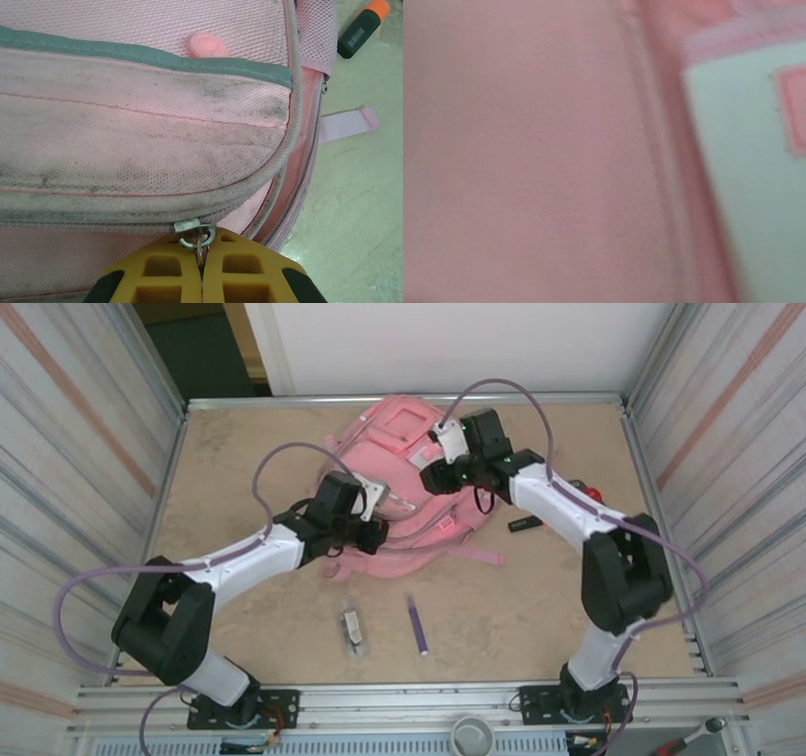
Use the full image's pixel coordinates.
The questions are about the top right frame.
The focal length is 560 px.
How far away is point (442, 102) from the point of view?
7.06 inches

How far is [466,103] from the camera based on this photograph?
17.7 centimetres

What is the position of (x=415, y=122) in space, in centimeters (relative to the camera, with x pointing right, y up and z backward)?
(-6.0, 0.9, -17.9)

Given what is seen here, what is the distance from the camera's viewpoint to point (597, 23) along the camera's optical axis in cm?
17.4

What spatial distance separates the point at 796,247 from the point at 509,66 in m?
0.102

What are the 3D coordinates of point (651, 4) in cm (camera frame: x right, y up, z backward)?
(1.5, 4.8, -18.4)

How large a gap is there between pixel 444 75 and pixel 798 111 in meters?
0.111

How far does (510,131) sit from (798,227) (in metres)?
0.089

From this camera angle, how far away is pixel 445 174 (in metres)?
0.171

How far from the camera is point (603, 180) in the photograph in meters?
0.161

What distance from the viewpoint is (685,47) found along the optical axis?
17.5cm

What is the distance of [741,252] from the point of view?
0.158m

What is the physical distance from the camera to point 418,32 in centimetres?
19.0

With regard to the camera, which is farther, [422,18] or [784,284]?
[422,18]

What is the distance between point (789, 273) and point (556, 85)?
0.286ft
